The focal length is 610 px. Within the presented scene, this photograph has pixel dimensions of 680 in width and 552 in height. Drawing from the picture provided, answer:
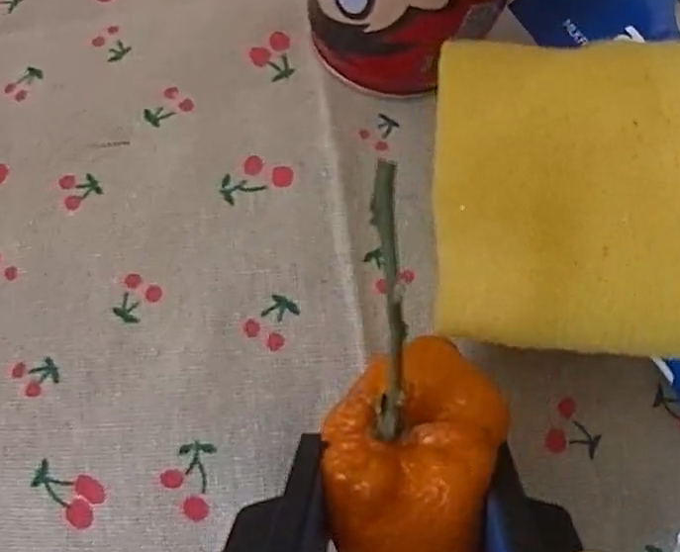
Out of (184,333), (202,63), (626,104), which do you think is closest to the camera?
(626,104)

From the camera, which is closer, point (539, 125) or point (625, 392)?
point (539, 125)

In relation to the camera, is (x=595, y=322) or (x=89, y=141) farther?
(x=89, y=141)

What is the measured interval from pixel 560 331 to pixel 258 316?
2.62 inches

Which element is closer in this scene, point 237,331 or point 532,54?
point 532,54

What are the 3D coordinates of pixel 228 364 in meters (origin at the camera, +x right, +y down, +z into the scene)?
(-0.025, 0.019, 0.133)

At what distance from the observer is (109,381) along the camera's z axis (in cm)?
12.9

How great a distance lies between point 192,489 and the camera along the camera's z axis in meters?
0.123

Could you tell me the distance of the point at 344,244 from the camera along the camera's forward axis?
0.146 metres

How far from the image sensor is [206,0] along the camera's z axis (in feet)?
0.555

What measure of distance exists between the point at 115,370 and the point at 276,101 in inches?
3.18

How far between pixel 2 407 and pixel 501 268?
114 mm

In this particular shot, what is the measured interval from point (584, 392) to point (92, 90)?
15.3cm

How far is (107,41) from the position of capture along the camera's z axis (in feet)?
0.526

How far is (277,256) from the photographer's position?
14.4cm

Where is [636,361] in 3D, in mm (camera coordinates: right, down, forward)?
(77, 22, 144)

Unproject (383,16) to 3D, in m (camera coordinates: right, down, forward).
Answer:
(0.009, -0.061, 0.133)

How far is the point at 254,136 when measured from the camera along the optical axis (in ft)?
0.506

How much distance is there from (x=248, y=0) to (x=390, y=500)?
147mm

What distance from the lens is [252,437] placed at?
0.128 m

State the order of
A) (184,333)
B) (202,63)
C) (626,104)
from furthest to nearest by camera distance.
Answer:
(202,63) → (184,333) → (626,104)

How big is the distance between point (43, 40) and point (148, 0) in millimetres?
35

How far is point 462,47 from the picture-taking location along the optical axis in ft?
0.365
